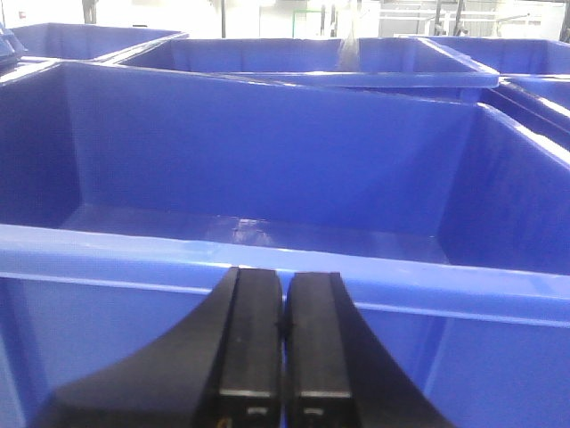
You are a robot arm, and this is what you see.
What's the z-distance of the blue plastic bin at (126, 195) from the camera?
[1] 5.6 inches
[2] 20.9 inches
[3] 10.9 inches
2
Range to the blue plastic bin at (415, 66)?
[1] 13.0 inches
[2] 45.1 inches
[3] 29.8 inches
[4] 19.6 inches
3
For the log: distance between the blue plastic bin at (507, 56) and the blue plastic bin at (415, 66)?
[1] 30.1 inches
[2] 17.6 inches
2
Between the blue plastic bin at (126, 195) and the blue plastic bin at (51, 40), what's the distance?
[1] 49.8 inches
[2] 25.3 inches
2
